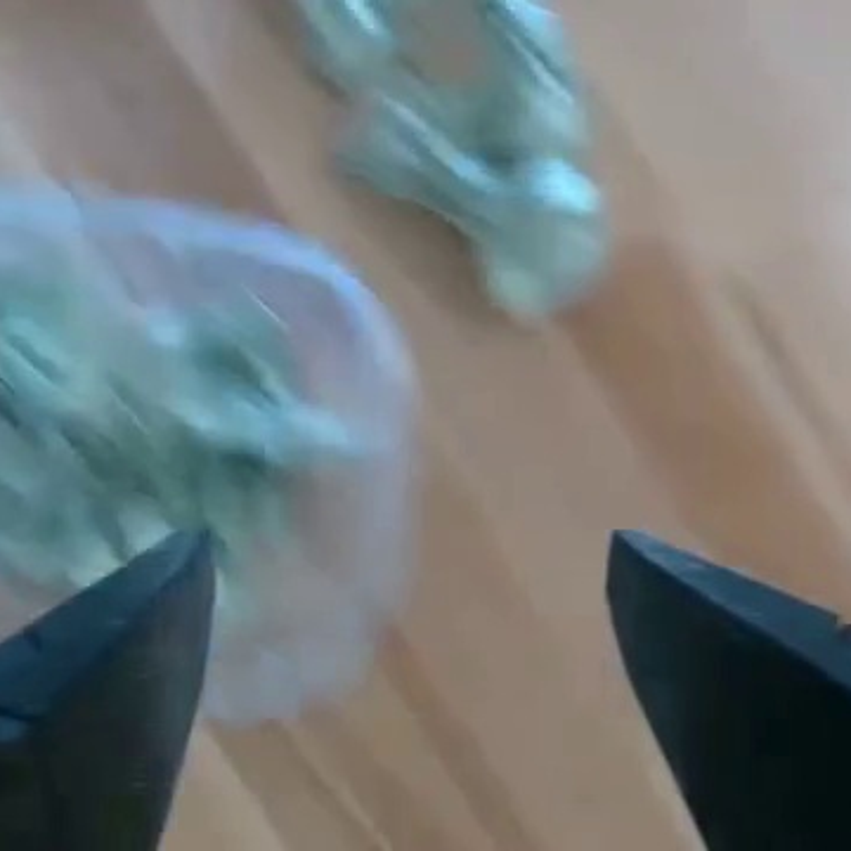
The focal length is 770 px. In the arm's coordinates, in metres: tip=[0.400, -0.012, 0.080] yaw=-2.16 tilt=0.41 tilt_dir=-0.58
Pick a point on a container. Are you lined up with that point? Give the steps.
Container: pixel (5, 438)
Going straight down, the gripper lands at: (392, 515)
Offset right in the picture: about -0.094 m
Offset up in the picture: about 0.019 m
Picture right, in the arm's axes = (cos(yaw), sin(yaw)) = (cos(-2.16), sin(-2.16)) = (-0.556, -0.831)
Picture up, in the arm's axes = (-sin(yaw), cos(yaw)) = (0.831, -0.556)
Move = offset right * picture right + offset up * picture up = -0.094 * (-0.556, -0.831) + 0.019 * (0.831, -0.556) = (0.068, 0.068) m
Goal = tip + move = (0.400, -0.012) + (0.068, 0.068) = (0.468, 0.056) m
Distance to move = sqrt(0.068^2 + 0.068^2) = 0.096 m
Lined up (within 0.02 m)? 0.096 >= 0.02, so no
